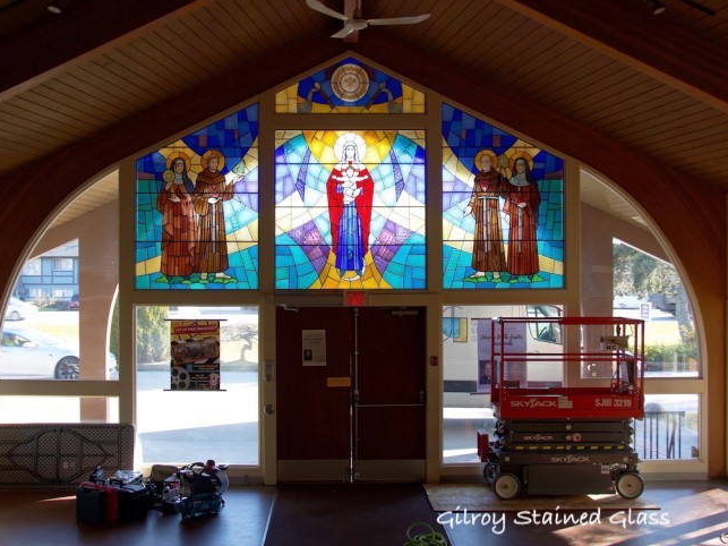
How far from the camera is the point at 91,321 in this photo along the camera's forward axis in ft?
27.6

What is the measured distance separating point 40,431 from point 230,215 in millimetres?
3107

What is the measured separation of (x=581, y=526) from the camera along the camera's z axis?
23.0ft

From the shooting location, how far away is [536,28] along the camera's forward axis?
693cm

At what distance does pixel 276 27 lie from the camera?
7849mm

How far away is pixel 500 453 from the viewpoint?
7.67m

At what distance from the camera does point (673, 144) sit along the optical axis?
7843mm

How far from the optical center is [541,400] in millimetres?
7613

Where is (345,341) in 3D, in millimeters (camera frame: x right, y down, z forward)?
(-203, 767, 8516)

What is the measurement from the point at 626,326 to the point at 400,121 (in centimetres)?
342

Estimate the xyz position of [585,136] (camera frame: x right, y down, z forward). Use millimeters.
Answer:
(2466, -1516, 8498)

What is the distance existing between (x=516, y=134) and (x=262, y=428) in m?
4.33

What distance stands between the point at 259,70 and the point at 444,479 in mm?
4994

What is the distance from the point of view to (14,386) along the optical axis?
8375mm

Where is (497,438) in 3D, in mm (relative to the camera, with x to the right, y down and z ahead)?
(1412, 1754, 8047)

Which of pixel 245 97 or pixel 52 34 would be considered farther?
pixel 245 97

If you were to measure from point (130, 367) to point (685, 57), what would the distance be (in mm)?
6243

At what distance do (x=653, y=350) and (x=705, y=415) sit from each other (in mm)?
899

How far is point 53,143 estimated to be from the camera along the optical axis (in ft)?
26.4

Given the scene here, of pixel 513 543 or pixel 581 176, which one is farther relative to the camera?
pixel 581 176

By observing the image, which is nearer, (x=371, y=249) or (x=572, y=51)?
(x=572, y=51)
